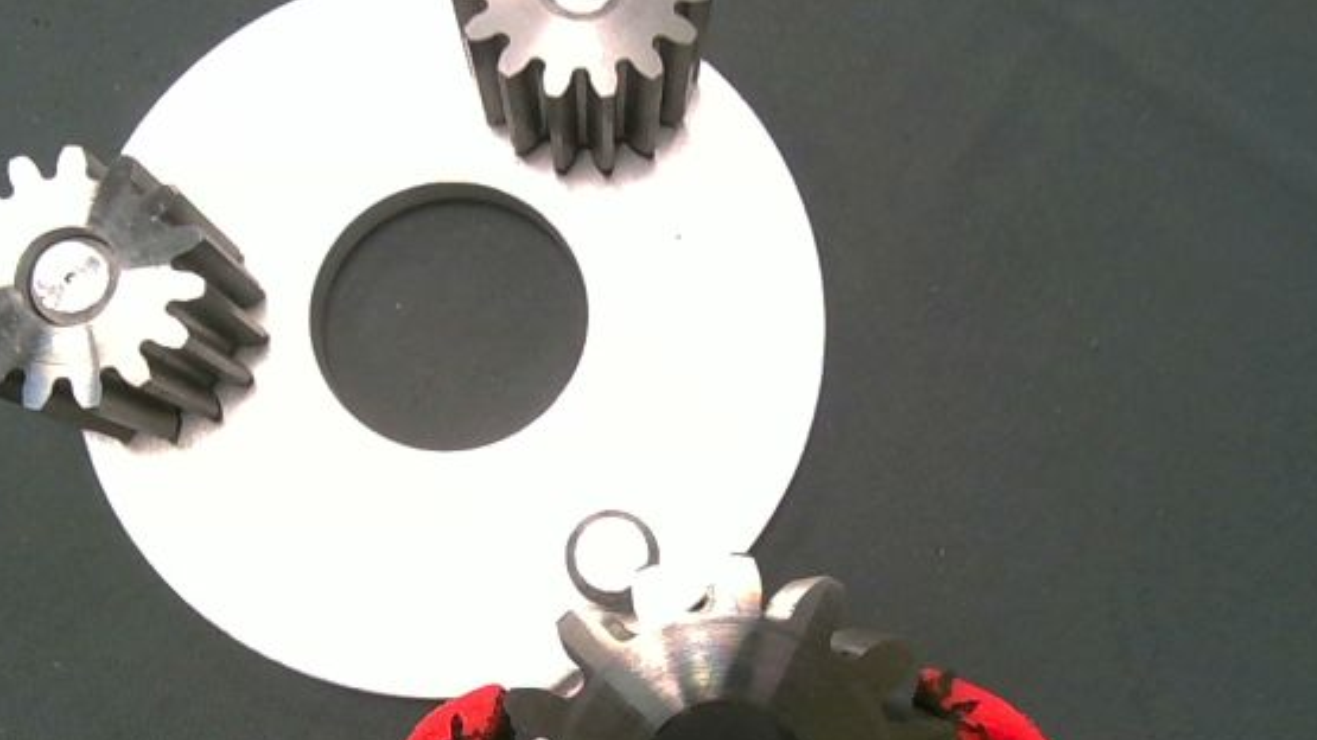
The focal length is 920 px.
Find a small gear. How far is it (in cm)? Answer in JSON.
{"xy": [98, 292], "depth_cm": 14.6}
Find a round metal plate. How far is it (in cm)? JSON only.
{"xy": [378, 565], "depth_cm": 16.8}
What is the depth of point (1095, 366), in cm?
18.6
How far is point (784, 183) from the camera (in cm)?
18.0
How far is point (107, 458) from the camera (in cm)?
16.7
